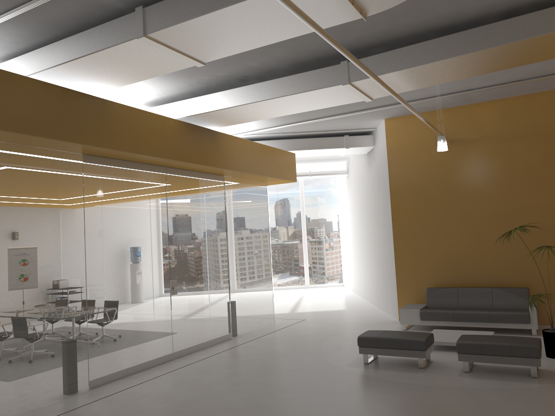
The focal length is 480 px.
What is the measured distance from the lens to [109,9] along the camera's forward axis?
5.21 metres

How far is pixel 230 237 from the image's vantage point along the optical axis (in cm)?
984

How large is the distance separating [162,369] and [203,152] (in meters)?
3.66

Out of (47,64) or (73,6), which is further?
(47,64)

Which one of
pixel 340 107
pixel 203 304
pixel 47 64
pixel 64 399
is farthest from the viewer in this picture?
pixel 340 107

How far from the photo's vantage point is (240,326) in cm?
990

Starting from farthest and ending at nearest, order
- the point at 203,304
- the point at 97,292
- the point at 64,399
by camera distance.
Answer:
the point at 203,304
the point at 97,292
the point at 64,399

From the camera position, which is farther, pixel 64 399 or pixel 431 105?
pixel 431 105

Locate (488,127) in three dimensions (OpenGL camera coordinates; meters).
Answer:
(4.28, 1.65, -9.78)

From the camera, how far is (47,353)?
20.1 feet

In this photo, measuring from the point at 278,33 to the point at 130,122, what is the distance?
2917 mm

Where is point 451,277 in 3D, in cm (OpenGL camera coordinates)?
(363, -144, -1004)

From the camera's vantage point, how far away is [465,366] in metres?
6.44

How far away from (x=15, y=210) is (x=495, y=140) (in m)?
8.63

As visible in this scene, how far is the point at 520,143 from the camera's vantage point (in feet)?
31.1

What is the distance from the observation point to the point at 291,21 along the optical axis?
4.87 meters

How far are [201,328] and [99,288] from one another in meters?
2.47

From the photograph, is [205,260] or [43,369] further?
[205,260]

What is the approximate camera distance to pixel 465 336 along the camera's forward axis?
6.74m

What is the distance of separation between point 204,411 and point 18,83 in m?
4.34

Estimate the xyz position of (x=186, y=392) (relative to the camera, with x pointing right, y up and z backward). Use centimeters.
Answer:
(-118, -240, -623)

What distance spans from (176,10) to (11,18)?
6.55 ft

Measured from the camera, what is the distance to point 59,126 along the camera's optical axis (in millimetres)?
5975
